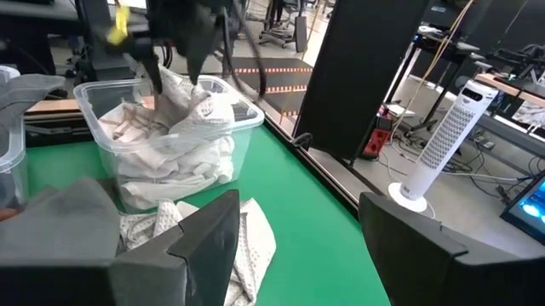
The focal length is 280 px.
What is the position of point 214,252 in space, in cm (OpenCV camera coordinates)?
(-1.6, 2.6, 7.2)

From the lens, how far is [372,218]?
0.093 m

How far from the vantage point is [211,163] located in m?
0.463

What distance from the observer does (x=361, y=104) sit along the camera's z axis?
198.7 cm

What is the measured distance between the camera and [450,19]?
2478 millimetres

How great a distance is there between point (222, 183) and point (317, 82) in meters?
1.578

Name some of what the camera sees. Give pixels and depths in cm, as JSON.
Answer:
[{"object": "white bin", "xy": [174, 140], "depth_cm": 38.9}]

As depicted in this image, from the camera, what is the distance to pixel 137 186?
0.404 metres

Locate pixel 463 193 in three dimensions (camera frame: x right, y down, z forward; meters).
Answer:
(1.583, 0.338, 2.318)

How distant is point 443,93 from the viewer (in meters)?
2.831

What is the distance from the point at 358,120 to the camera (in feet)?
6.769

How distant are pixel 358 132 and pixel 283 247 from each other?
71.45 inches

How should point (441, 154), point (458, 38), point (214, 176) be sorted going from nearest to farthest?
point (214, 176) → point (441, 154) → point (458, 38)

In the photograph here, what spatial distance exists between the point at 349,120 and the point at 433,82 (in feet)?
5.437

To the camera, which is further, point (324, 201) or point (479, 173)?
point (479, 173)

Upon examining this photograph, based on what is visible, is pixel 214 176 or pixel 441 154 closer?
pixel 214 176

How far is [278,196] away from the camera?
54.3 cm

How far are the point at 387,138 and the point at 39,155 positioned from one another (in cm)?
228.9
